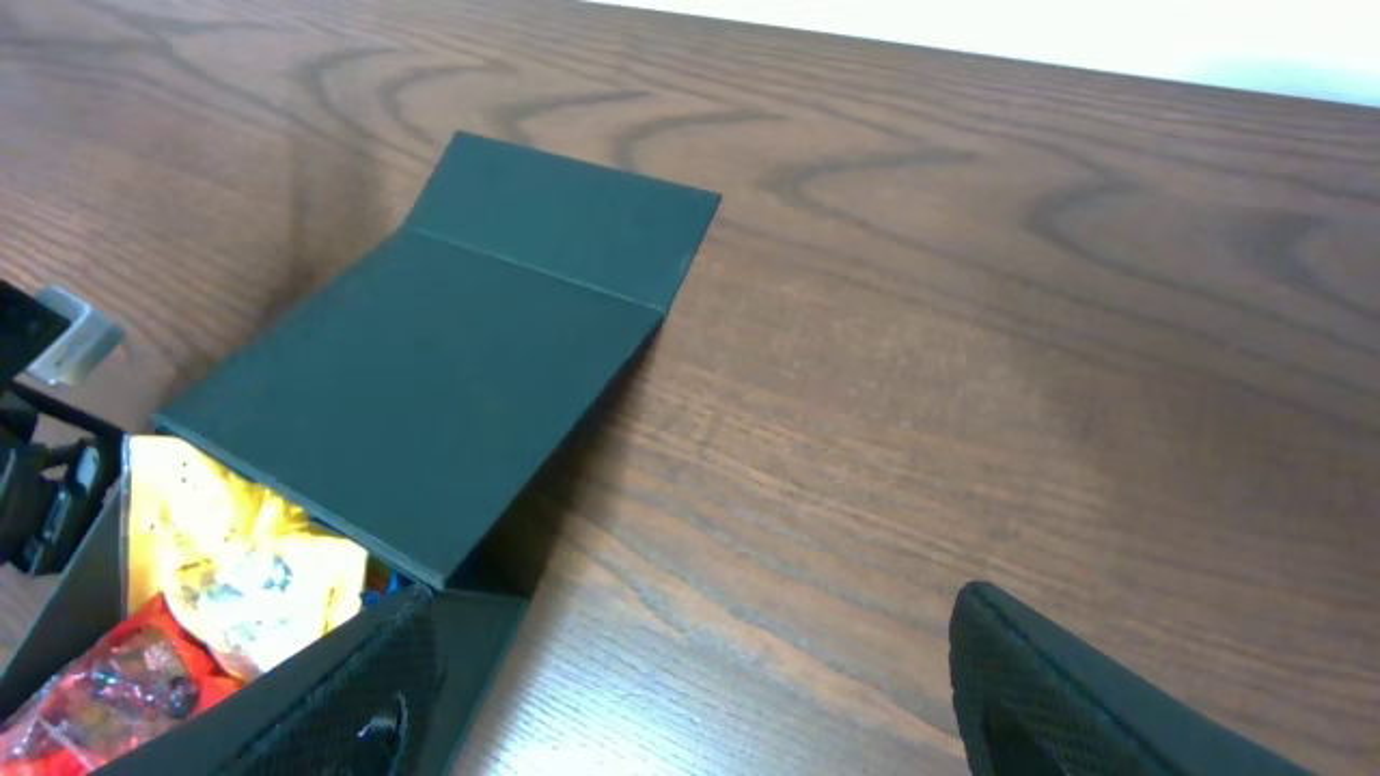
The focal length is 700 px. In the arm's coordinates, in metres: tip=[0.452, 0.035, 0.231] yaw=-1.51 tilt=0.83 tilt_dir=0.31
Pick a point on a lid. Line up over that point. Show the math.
Lid: pixel (395, 408)
Going straight down, the gripper lands at: (825, 650)
Error right in the picture ~ -0.200 m
Error up in the picture ~ 0.110 m
Picture right, in the arm's axes = (cos(yaw), sin(yaw)) = (cos(-1.51), sin(-1.51)) = (0.061, -0.998)
Picture up, in the arm's axes = (-sin(yaw), cos(yaw)) = (0.998, 0.061)
Move = error right * picture right + error up * picture up = -0.200 * (0.061, -0.998) + 0.110 * (0.998, 0.061) = (0.098, 0.206) m
New position = tip + move = (0.452, 0.035) + (0.098, 0.206) = (0.550, 0.241) m
Distance to move = sqrt(0.098**2 + 0.206**2) = 0.228 m
Lined up already (within 0.02 m)? 0.228 >= 0.02, so no
